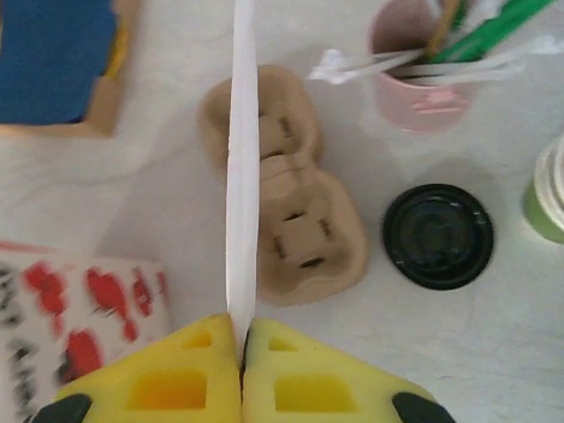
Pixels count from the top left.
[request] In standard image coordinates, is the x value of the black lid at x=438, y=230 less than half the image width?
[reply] No.
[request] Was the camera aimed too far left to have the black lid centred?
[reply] Yes.
